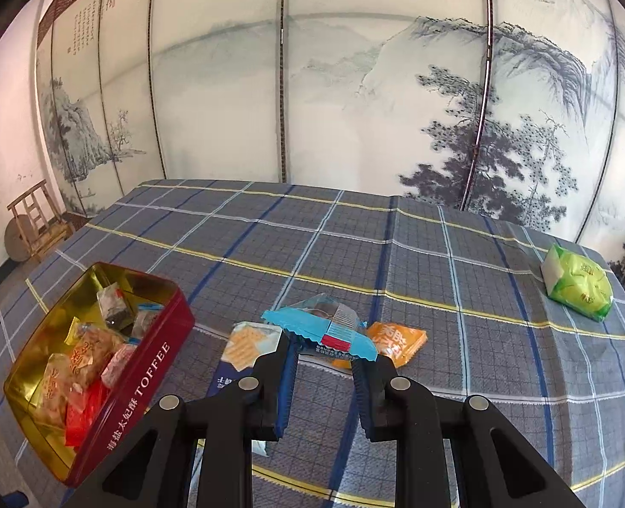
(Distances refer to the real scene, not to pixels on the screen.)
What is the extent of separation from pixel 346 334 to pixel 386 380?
2.3cm

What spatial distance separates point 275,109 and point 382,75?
0.947ft

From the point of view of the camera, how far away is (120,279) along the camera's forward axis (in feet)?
0.904

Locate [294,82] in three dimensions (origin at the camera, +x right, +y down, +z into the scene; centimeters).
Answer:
(-4.9, -43.4, 56.4)

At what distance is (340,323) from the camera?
9.9 centimetres

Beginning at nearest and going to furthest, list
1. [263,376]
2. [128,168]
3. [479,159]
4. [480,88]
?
[263,376] → [480,88] → [479,159] → [128,168]

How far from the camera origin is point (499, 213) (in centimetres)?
58.1

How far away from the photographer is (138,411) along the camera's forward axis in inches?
6.46

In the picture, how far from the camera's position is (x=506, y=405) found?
0.168m

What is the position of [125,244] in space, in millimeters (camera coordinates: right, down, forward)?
(-341, -21, 393)

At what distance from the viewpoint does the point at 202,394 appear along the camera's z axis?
0.644ft

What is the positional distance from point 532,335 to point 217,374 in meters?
0.354

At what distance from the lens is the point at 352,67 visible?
502mm

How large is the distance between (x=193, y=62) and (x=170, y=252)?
625mm

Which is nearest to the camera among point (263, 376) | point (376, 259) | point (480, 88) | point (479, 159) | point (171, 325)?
point (263, 376)

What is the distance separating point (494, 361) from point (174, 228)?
1.696 ft

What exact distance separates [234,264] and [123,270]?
153 millimetres

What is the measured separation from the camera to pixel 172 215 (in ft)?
1.552

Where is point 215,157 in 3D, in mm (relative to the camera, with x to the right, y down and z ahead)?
(-307, -307, 755)

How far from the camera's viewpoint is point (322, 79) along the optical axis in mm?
541

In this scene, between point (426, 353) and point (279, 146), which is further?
point (279, 146)

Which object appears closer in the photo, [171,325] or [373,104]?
[171,325]

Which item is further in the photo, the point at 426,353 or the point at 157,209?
the point at 157,209
